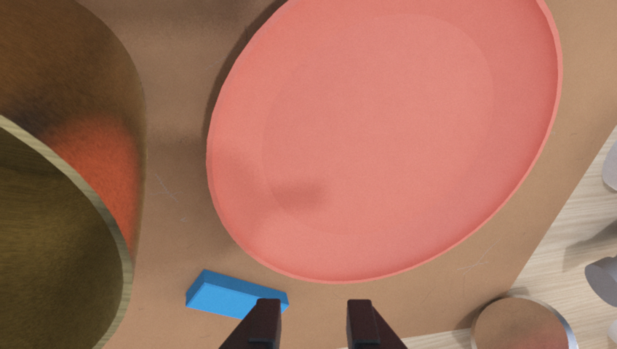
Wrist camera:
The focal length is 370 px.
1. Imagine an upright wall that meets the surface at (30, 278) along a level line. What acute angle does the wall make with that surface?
about 3 deg
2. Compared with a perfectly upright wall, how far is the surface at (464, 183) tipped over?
about 69 deg
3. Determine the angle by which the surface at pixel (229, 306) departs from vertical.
about 90 deg
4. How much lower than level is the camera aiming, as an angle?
about 53 deg
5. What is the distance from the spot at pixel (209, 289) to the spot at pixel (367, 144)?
about 108 millimetres
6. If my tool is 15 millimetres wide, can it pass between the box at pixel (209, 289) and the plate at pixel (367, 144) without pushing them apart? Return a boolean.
true
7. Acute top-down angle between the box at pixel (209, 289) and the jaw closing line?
about 38 deg
